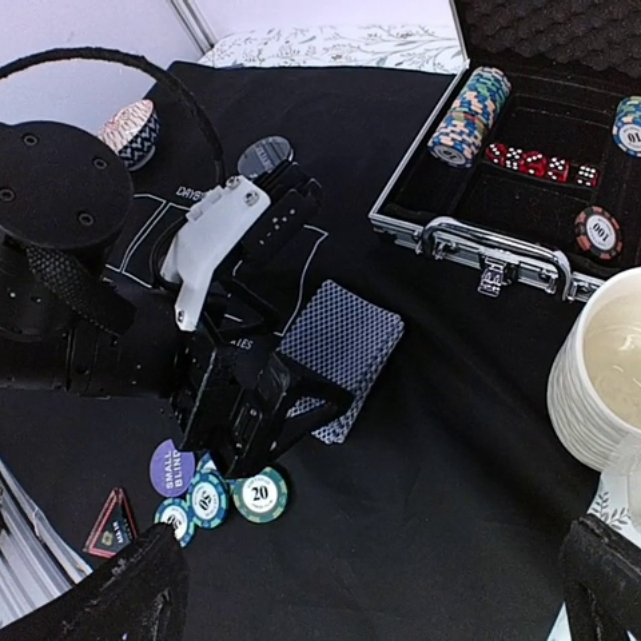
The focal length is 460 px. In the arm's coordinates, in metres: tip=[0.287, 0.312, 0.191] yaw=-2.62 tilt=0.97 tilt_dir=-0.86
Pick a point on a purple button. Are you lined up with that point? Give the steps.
Purple button: pixel (171, 466)
Spot straight below the gripper: (455, 544)
Error right in the image ≈ -0.210 m
Error up in the image ≈ 0.056 m
Image right, in the arm's axes = (cos(yaw), sin(yaw)) = (cos(-2.62), sin(-2.62)) = (-0.867, -0.498)
Image up, in the arm's axes = (-sin(yaw), cos(yaw)) = (0.498, -0.867)
Move = error right · image right + error up · image up = -0.210 · (-0.867, -0.498) + 0.056 · (0.498, -0.867) = (0.210, 0.056) m
Goal = tip + move = (0.287, 0.312) + (0.210, 0.056) = (0.497, 0.368) m
Distance to move = √(0.210² + 0.056²) = 0.217 m
Lined up (within 0.02 m)? 0.217 ≥ 0.02, so no
